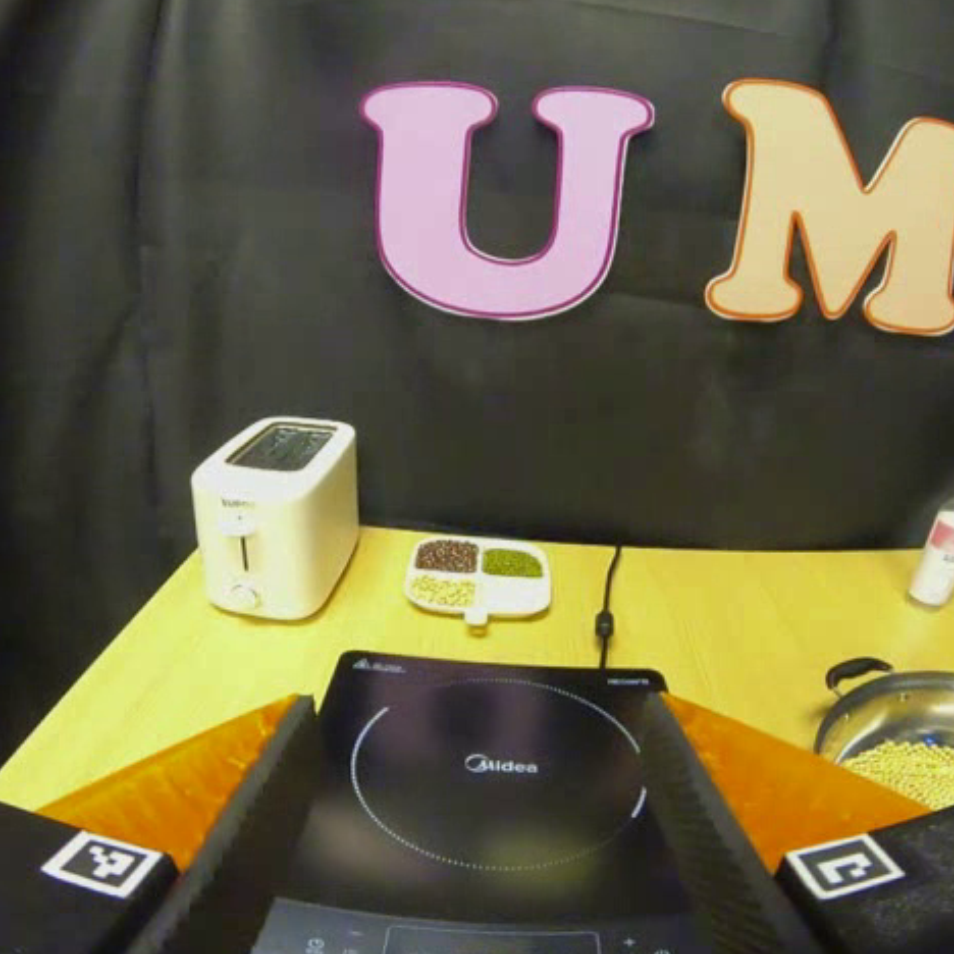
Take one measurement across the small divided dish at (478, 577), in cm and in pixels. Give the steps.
True size ≈ 15.6 cm
Edge pixels: (404, 581), (551, 581)
Apparent size = 551 - 404 = 147 px
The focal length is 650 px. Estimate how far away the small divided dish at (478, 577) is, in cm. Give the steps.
Depth = focal length · true size / apparent size = 650 · 15.6 / 147 = 69.0 cm
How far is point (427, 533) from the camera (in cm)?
78.2
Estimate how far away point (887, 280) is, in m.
0.626
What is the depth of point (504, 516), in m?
0.775
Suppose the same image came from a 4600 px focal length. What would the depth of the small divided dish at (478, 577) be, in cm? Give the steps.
Depth = focal length · true size / apparent size = 4600 · 15.6 / 147 = 488.2 cm
